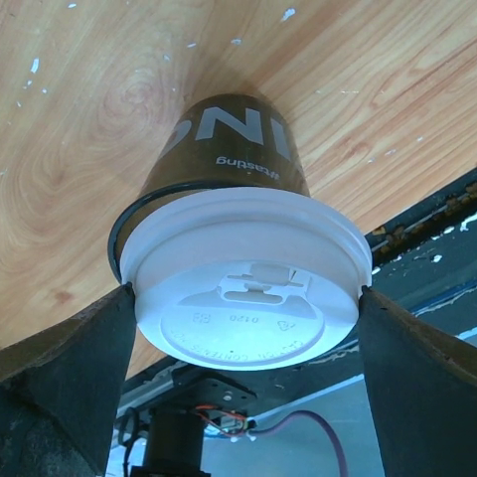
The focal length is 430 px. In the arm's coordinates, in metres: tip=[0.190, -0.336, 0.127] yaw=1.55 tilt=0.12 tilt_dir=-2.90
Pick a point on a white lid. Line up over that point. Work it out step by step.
White lid: pixel (247, 258)
Where the gripper would land: (247, 293)
Error right in the image: about 0.000 m
Error up in the image: about 0.031 m
Image right, in the arm's axes = (cos(yaw), sin(yaw)) = (cos(1.55), sin(1.55)) = (0.021, 1.000)
Image up, in the arm's axes = (-sin(yaw), cos(yaw)) = (-1.000, 0.021)
Move = error right * image right + error up * image up = 0.000 * (0.021, 1.000) + 0.031 * (-1.000, 0.021) = (-0.031, 0.001) m
Target = tip + move = (0.190, -0.336) + (-0.031, 0.001) = (0.159, -0.335) m
Distance to move = sqrt((-0.031)^2 + 0.001^2) = 0.031 m
Already lined up (within 0.02 m)? 0.031 >= 0.02, so no
